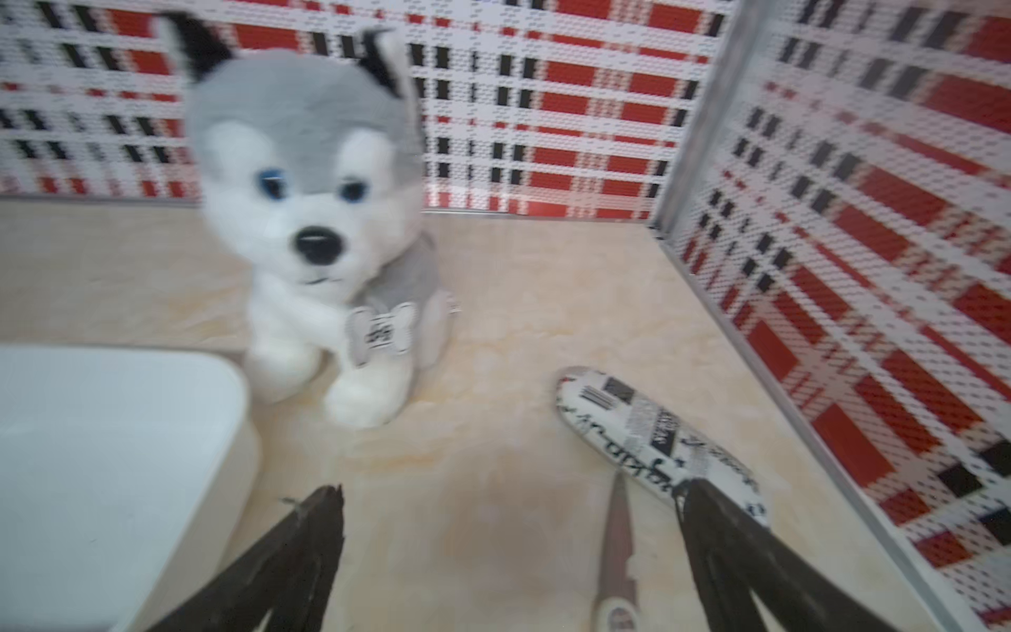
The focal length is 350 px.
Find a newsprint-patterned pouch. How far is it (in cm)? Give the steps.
Location: (656, 437)
Opposite edges: (641, 484), (683, 423)
Span in pixels = √((683 − 641)² + (484 − 423)²) = 74 px
True span ≈ 5.5 cm
Distance from the camera = focal length × true span ÷ span in pixels = 350 × 5.5 ÷ 74 = 26.0 cm
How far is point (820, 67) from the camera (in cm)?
37.5
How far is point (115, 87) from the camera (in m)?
0.41
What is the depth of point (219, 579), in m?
0.06
